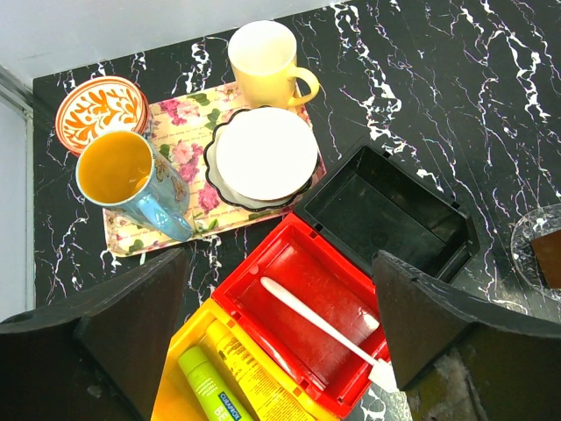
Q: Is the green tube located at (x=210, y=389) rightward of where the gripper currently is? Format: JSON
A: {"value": false}
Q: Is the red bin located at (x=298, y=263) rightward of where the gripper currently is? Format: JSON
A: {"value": true}
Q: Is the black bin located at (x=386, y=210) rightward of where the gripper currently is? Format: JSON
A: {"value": true}
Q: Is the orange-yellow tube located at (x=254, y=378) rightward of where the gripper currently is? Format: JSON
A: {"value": false}
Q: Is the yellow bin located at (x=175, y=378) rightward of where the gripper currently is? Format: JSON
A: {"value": false}
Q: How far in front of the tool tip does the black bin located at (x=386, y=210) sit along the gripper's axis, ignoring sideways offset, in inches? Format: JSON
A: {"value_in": 7.9}
